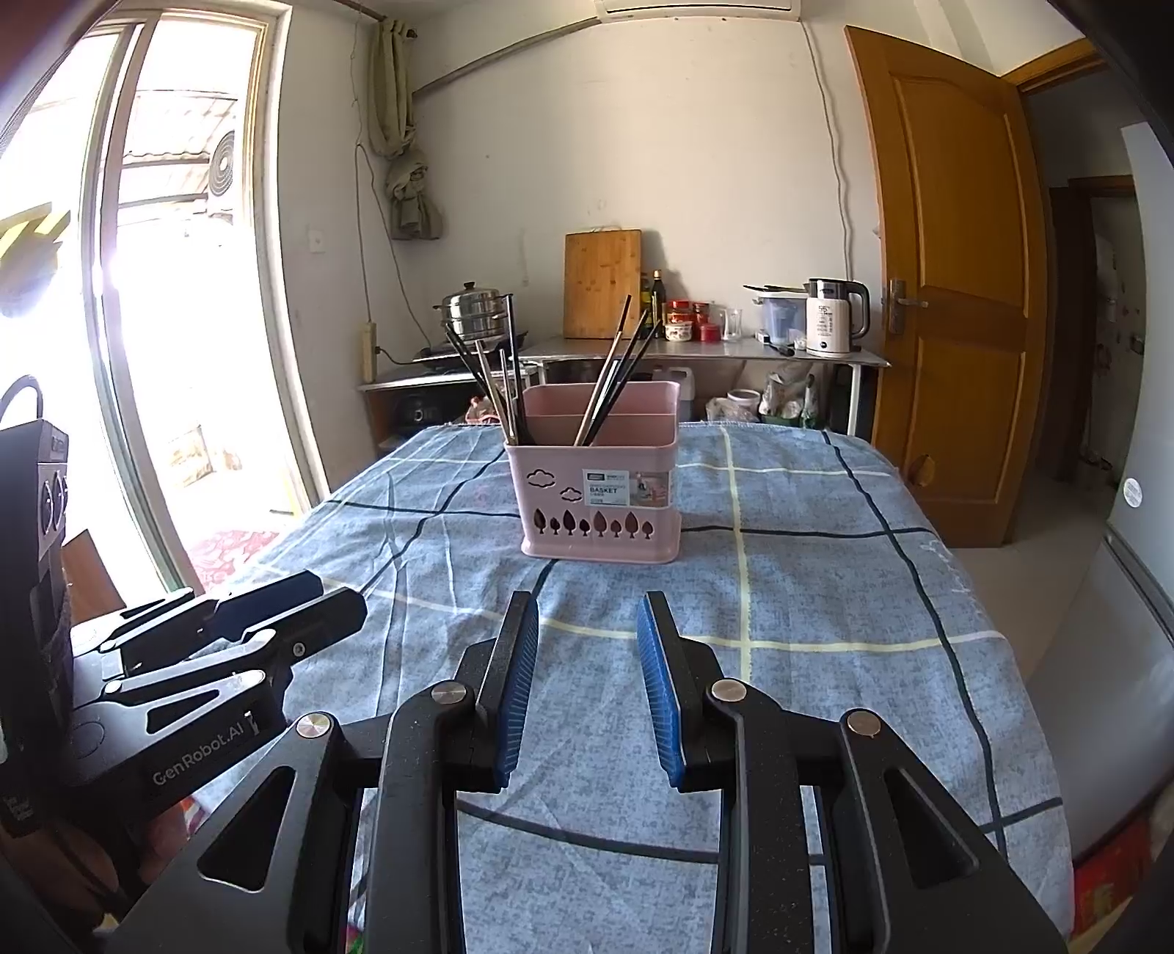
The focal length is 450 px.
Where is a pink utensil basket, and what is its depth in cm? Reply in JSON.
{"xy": [564, 485], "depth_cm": 38.5}
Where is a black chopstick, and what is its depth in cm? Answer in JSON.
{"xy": [625, 372], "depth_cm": 34.7}
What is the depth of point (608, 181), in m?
1.468
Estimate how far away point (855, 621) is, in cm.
28.6
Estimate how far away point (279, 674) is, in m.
0.108
